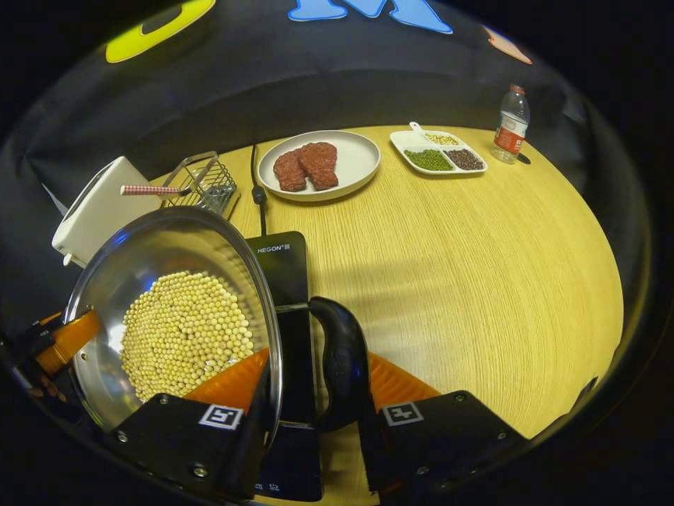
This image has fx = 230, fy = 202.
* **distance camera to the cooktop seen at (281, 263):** 209 mm
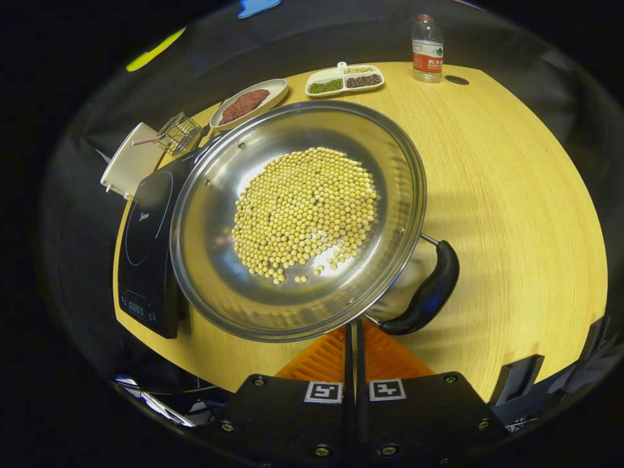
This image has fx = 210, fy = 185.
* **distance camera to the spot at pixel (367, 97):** 293 mm
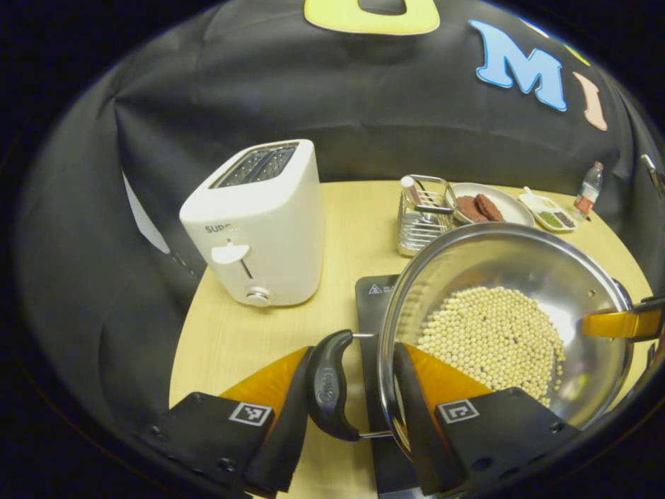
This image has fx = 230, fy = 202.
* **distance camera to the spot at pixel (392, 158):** 234 mm
